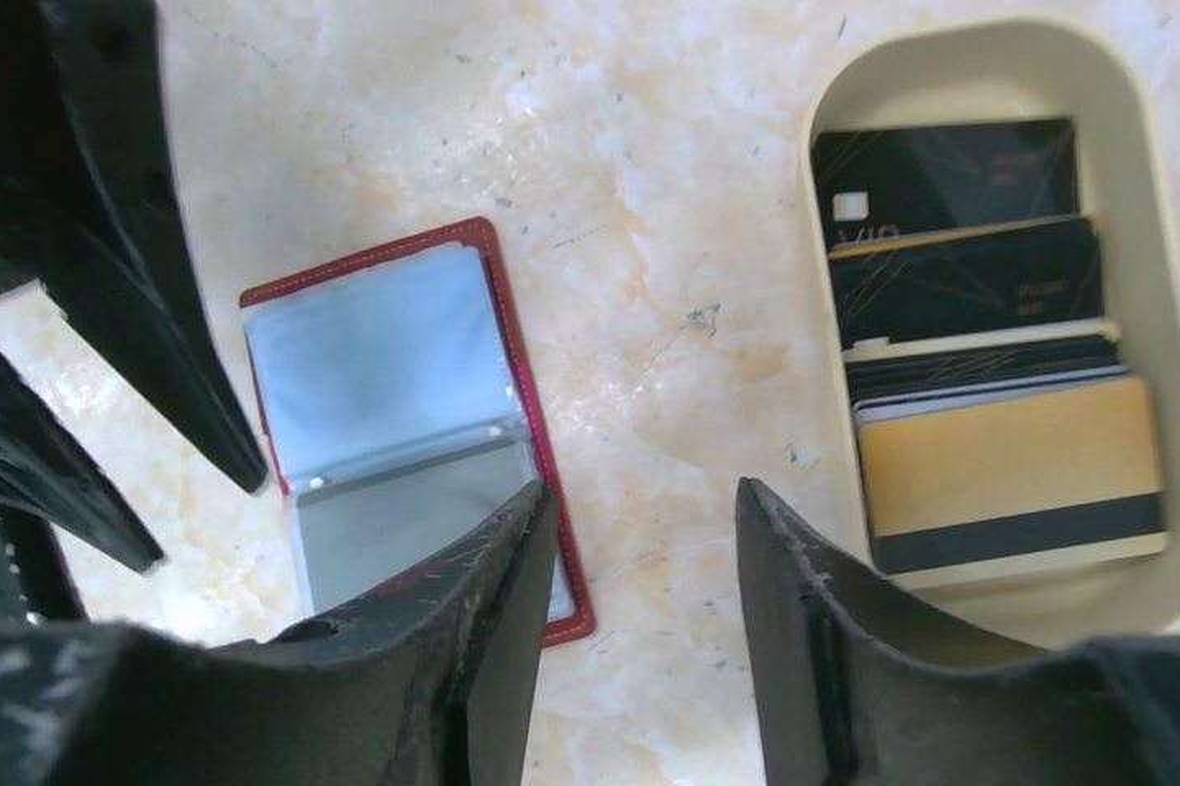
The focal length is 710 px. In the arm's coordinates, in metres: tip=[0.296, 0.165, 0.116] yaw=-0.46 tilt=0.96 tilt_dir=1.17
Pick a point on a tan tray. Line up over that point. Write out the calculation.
Tan tray: at (1008, 69)
Where the gripper would land: (676, 480)
Offset right in the picture ≈ 0.118 m
Offset up in the picture ≈ 0.145 m
Picture right, in the arm's axes = (cos(yaw), sin(yaw)) = (cos(-0.46), sin(-0.46)) = (0.896, -0.444)
Picture up, in the arm's axes = (-sin(yaw), cos(yaw)) = (0.444, 0.896)
Move = offset right × picture right + offset up × picture up = 0.118 × (0.896, -0.444) + 0.145 × (0.444, 0.896) = (0.170, 0.078) m
New position = tip + move = (0.296, 0.165) + (0.170, 0.078) = (0.466, 0.243) m
Length of the move = √(0.170² + 0.078²) = 0.187 m
Already lined up (within 0.02 m)? 0.187 ≥ 0.02, so no
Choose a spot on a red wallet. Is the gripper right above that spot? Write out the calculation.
Red wallet: at (400, 413)
Where the gripper would land: (676, 480)
Offset right in the picture ≈ -0.100 m
Offset up in the picture ≈ 0.024 m
Picture right, in the arm's axes = (cos(yaw), sin(yaw)) = (cos(-0.46), sin(-0.46)) = (0.896, -0.444)
Picture up, in the arm's axes = (-sin(yaw), cos(yaw)) = (0.444, 0.896)
Move = offset right × picture right + offset up × picture up = -0.100 × (0.896, -0.444) + 0.024 × (0.444, 0.896) = (-0.079, 0.066) m
New position = tip + move = (0.296, 0.165) + (-0.079, 0.066) = (0.217, 0.231) m
Length of the move = √((-0.079)² + 0.066²) = 0.103 m
Lined up (within 0.02 m)? 0.103 ≥ 0.02, so no
